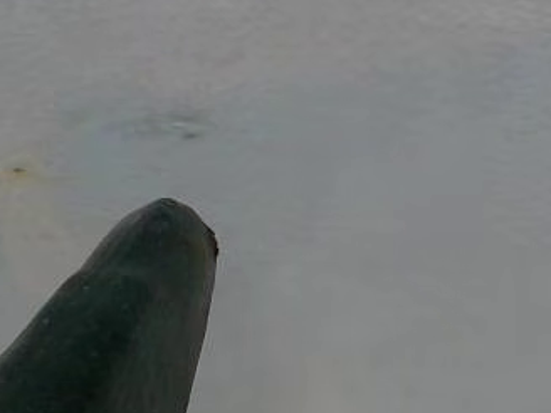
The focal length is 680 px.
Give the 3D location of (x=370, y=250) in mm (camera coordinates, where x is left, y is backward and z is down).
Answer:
(-44, -315, 21)

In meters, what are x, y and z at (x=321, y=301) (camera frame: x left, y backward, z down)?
(-0.024, -0.349, 0.049)

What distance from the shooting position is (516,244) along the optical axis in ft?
0.975

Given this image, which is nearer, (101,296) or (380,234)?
(101,296)

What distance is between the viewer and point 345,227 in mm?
306

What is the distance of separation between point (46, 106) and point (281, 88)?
0.094 m

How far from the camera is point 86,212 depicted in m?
0.325

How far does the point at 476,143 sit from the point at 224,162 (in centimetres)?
10.3

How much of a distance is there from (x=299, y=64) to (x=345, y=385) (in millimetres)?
232

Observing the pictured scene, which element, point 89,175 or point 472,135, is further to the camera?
point 89,175

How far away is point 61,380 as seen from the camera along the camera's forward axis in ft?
0.212

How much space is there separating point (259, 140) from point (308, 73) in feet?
0.131

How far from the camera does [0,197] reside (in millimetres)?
326

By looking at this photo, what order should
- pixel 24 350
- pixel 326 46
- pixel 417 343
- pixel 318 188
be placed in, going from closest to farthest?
pixel 24 350 < pixel 326 46 < pixel 318 188 < pixel 417 343

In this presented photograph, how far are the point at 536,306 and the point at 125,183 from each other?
0.204 m

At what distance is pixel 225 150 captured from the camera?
0.284 metres

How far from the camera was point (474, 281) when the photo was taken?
1.051 ft

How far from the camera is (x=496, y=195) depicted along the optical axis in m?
0.277

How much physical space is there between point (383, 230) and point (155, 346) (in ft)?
0.773

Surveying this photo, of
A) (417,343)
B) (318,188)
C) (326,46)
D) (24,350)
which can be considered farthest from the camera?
(417,343)

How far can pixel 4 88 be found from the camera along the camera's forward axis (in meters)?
0.278

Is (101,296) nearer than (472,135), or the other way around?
(101,296)

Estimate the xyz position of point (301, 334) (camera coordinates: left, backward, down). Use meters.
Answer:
(-0.015, -0.374, 0.071)
